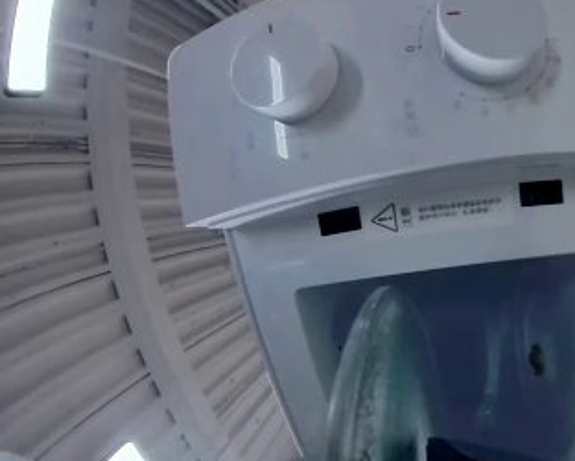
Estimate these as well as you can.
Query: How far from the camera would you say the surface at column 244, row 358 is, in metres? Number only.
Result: 2.673
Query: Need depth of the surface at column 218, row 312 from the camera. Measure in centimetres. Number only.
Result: 260.9
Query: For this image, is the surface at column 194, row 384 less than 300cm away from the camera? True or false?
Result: true
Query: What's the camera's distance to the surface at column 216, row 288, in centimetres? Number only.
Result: 267.0
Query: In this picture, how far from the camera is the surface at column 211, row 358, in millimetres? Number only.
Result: 2360
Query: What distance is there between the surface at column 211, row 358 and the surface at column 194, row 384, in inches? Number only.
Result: 21.2
